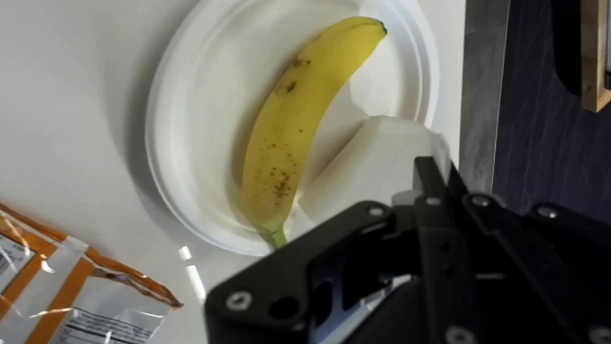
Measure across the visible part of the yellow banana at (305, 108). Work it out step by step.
Real size ≈ 15.9 cm
Endpoints: (250, 223), (349, 17)
Size in pixels = sqrt((349 - 250)^2 + (223 - 17)^2) = 229 px
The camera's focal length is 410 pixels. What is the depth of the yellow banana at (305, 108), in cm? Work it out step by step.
Depth = focal length * real size / size in pixels = 410 * 15.9 / 229 = 28.5 cm
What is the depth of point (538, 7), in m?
1.757
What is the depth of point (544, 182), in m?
2.360
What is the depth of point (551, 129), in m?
2.193
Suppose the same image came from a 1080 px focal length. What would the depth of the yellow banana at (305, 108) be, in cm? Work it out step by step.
Depth = focal length * real size / size in pixels = 1080 * 15.9 / 229 = 75.0 cm
